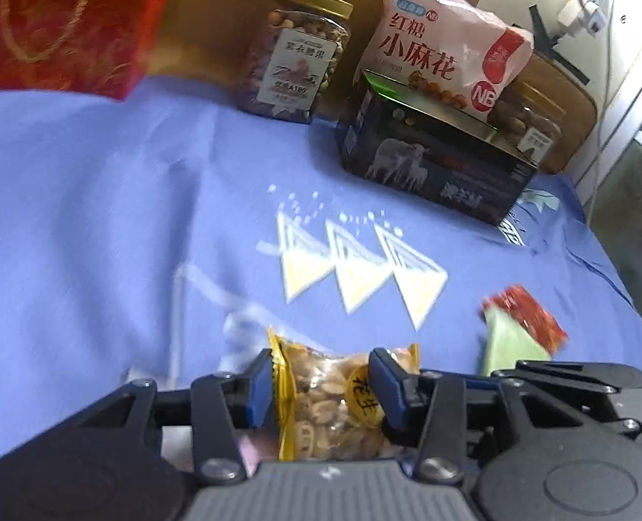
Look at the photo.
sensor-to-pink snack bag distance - 15.0 inches
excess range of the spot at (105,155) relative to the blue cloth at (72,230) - 2.1 inches
